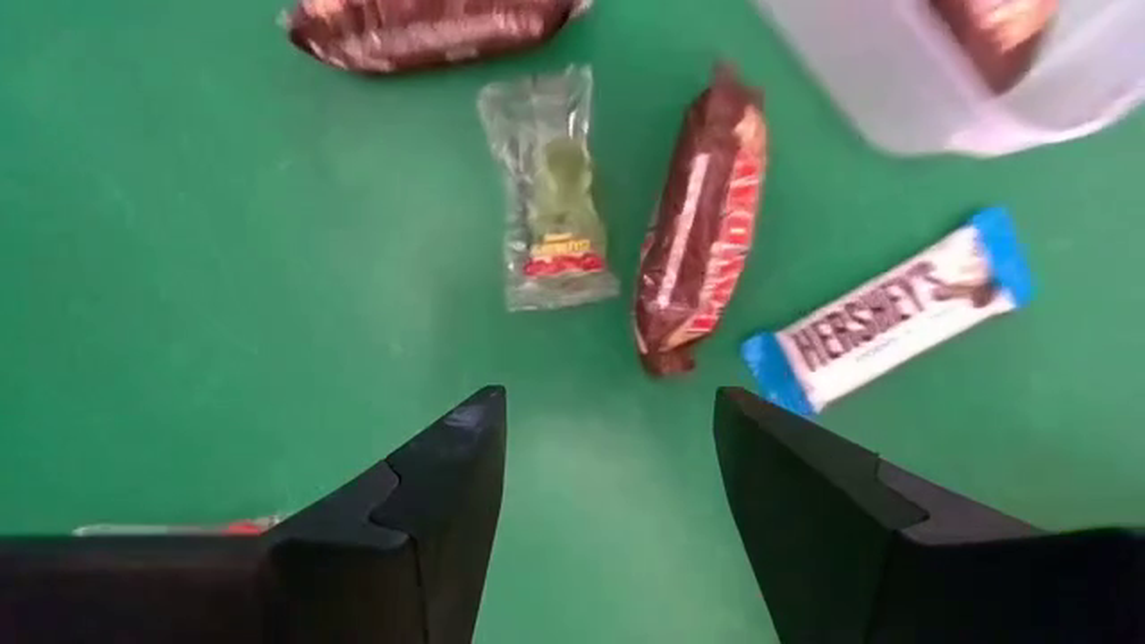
Looking at this picture, how long is the dark brown candy bar at pixel x=698, y=244?
0.090 metres
